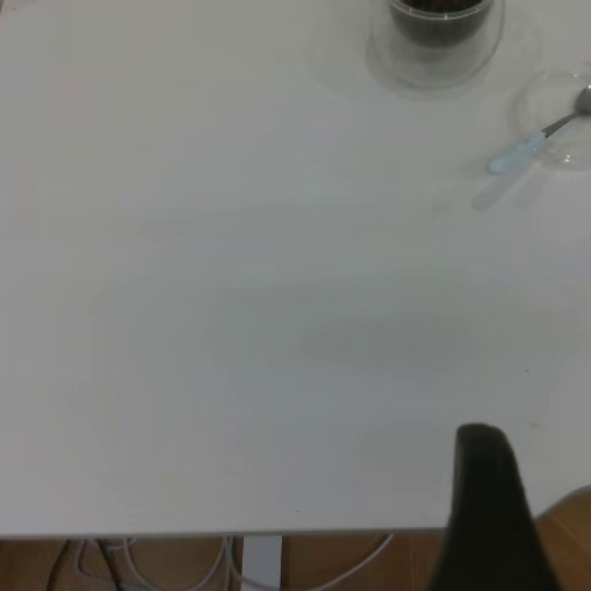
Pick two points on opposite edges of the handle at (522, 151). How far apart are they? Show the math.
Real size ≈ 5.0 cm
Edges: (488, 170), (546, 139)
Size in the image = sqrt((546 - 488)^2 + (170 - 139)^2) = 66 px
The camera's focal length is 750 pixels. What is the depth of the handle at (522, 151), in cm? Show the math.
Distance = focal length * real size / size in the image = 750 * 5.0 / 66 = 56.8 cm
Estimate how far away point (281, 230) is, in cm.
53.4
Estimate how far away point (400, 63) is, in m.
0.597
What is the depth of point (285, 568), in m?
1.112
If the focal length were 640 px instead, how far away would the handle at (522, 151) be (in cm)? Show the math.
Distance = focal length * real size / size in the image = 640 * 5.0 / 66 = 48.5 cm
